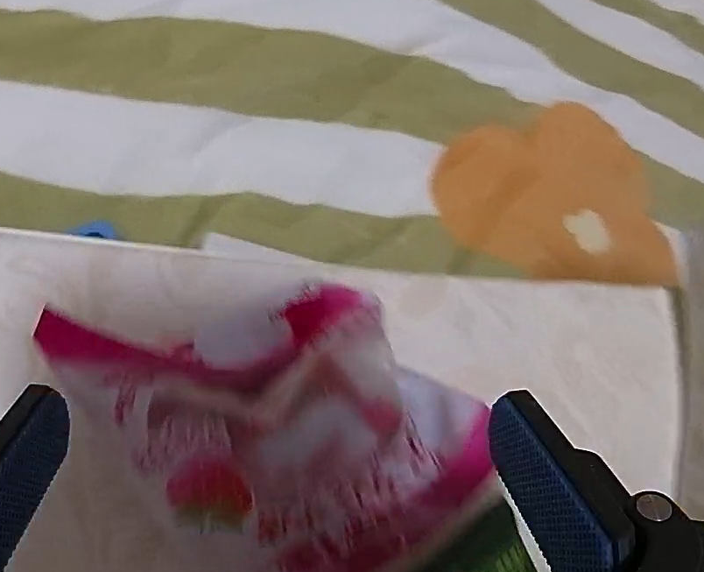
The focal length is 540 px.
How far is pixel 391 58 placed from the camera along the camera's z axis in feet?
1.26

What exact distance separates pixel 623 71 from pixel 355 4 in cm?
33.0

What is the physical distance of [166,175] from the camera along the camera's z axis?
1.081 ft

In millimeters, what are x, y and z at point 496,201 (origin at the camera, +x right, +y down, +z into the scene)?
(114, -65, 412)

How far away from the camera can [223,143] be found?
34.2cm

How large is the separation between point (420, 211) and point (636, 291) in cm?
19.4

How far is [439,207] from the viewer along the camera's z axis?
0.39 m

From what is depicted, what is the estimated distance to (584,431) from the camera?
187mm

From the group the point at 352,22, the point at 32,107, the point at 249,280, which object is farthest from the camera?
the point at 352,22

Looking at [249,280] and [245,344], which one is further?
[249,280]

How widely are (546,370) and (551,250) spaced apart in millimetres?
257

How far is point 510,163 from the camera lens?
16.67 inches

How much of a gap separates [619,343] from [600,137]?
0.34 metres

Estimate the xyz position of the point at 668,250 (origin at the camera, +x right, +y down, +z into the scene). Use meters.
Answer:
(0.324, -0.030, 0.481)

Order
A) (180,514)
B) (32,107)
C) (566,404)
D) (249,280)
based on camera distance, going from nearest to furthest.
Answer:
(180,514) → (249,280) → (566,404) → (32,107)

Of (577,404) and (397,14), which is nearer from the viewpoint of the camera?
(577,404)

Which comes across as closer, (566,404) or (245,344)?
(245,344)

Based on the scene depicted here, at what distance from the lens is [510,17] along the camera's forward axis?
1.481 ft

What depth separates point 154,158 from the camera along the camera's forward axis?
32.7 cm

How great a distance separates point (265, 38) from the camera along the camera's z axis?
35.4 centimetres

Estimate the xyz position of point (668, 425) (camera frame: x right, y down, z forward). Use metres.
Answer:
(0.142, 0.063, 0.205)

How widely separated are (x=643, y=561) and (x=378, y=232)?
12.69 inches

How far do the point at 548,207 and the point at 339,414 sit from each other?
370mm
